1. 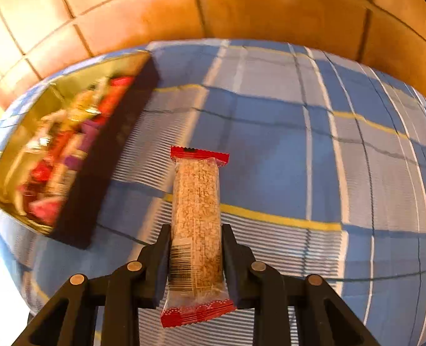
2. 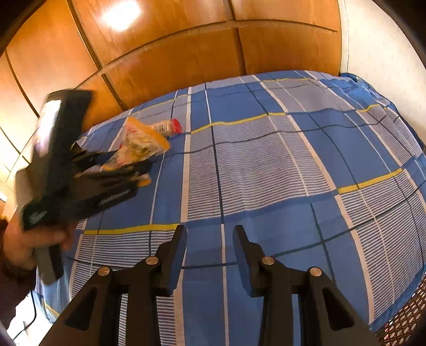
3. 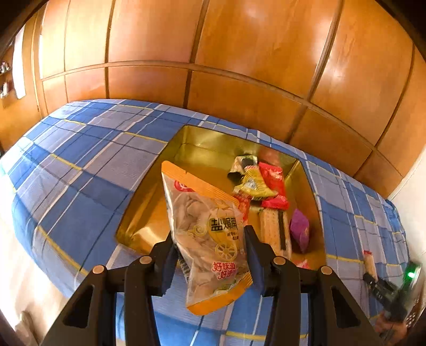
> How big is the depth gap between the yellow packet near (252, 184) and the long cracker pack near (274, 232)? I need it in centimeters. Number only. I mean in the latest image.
4.6
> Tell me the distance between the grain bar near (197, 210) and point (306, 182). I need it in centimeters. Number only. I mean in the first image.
11.7
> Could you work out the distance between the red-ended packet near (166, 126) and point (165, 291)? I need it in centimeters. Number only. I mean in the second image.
24.7
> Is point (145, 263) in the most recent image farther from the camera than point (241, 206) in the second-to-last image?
No.
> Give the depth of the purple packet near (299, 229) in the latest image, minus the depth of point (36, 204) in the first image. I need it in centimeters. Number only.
9.6
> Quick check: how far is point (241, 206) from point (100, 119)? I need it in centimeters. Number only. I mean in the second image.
55.9
